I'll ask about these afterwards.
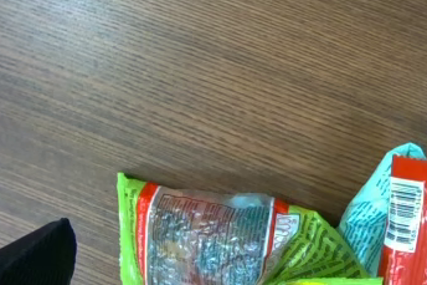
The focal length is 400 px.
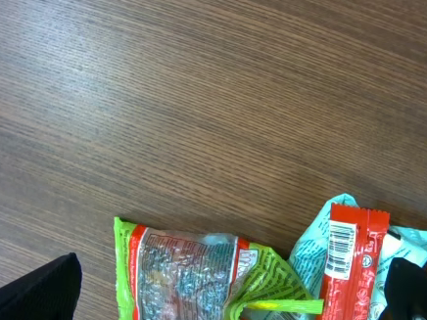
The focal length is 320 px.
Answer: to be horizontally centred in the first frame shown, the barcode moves left.
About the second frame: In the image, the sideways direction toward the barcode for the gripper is right.
